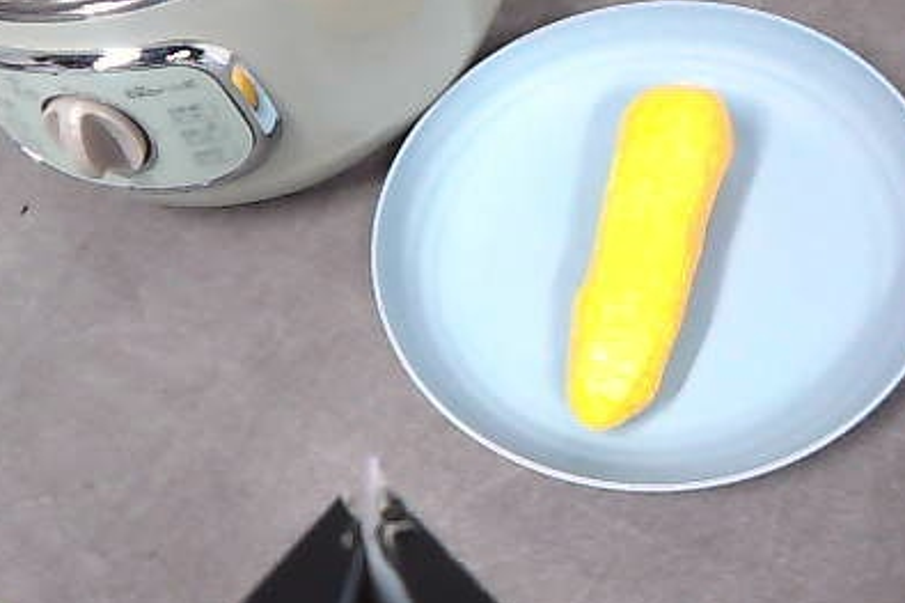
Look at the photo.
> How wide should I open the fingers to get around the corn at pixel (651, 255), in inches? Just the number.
1.4
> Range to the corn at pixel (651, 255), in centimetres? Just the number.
35.1
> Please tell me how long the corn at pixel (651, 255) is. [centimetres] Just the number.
12.7
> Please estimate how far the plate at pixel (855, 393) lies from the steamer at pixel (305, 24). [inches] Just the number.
8.5
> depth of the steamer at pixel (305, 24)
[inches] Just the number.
13.5
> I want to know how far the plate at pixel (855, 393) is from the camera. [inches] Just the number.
13.2
